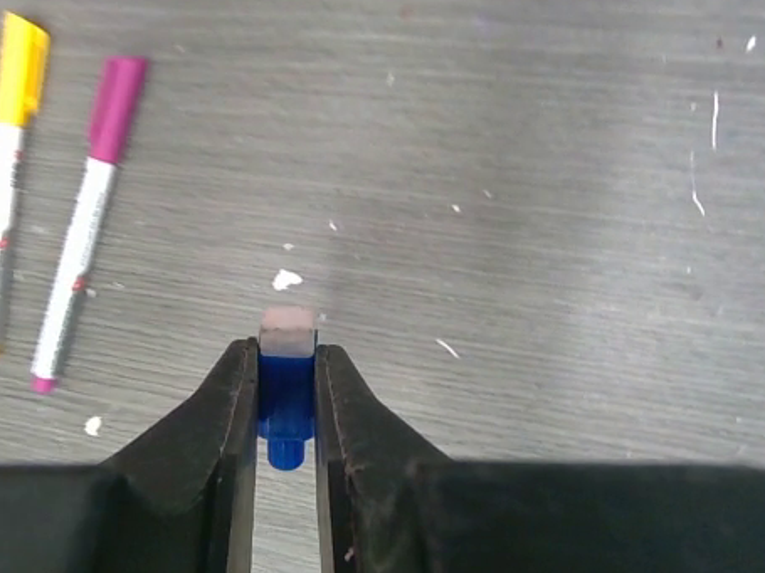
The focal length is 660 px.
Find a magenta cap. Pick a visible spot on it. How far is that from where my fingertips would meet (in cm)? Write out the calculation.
Where the fingertips would meet: pixel (287, 357), depth ≈ 14.9 cm
Magenta cap: pixel (125, 73), depth ≈ 24.4 cm
Forward = object depth - fingertip depth = 24.4 - 14.9 = 9.5 cm
Right of the fingertips ≈ -6.1 cm
Down from the fingertips ≈ -9.4 cm
Total distance = √(forward² + right² + down²) = √(9.5² + (-6.1)² + (-9.4)²) = 14.7 cm
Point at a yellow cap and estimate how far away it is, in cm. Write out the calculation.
Position in the image: (24, 47)
Edge pixels: (15, 125), (27, 21)
Size in pixels = √((27 - 15)² + (125 - 21)²) = 105 px
Physical size ≈ 3.9 cm
Depth = focal length × physical size / size in pixels = 660 × 3.9 / 105 = 24.5 cm
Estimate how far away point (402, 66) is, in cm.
23.1
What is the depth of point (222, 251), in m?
0.255
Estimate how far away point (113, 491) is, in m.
0.040
